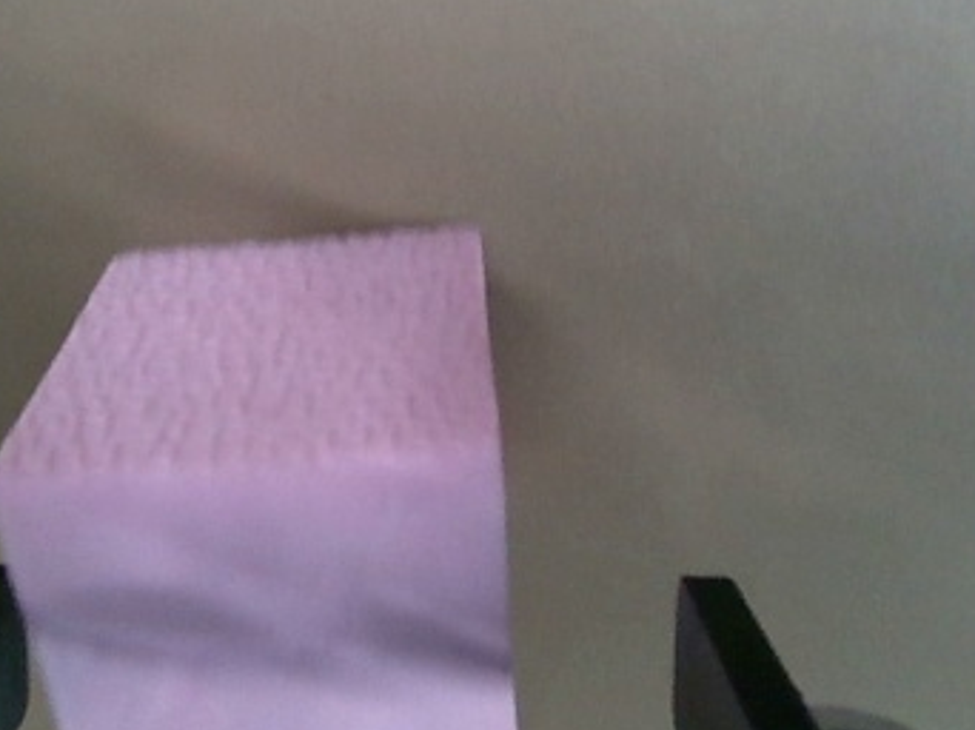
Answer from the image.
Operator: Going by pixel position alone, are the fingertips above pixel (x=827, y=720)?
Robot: Yes
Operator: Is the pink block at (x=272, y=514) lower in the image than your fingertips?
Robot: No
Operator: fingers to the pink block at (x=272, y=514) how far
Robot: Roughly 2 in
